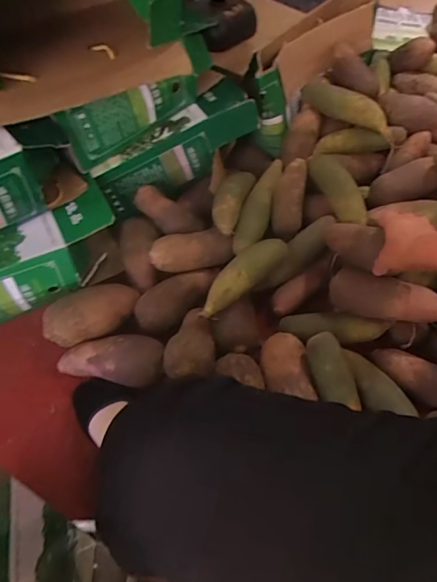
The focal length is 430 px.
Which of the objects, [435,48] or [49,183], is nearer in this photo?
[49,183]

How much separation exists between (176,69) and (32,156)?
27.7cm

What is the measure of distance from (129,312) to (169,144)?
327mm

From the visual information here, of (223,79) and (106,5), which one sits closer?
(106,5)

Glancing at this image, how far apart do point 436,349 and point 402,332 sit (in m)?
0.06

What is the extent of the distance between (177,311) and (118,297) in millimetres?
102

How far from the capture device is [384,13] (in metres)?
1.16

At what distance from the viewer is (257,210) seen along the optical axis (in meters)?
0.81

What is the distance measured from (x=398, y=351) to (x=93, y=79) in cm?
67.7

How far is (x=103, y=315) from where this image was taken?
70.6 centimetres

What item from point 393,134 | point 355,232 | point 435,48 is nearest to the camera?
point 355,232

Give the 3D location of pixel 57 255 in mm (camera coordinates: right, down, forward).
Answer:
(-264, -59, 699)

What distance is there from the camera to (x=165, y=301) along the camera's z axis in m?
0.73

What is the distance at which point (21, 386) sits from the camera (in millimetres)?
707

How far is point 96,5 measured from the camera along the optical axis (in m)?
0.69

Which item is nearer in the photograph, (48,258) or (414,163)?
(48,258)

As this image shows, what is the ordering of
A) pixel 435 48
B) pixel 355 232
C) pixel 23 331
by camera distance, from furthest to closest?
pixel 435 48, pixel 23 331, pixel 355 232

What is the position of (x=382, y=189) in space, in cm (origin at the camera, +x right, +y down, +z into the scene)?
(31.3, -19.4, 81.5)

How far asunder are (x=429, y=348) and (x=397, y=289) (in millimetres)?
129

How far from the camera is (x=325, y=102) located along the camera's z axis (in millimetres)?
860

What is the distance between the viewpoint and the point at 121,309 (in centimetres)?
72.2

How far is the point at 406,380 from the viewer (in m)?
0.67

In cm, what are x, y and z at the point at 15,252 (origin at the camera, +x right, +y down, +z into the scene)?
(-33.1, -6.3, 69.6)
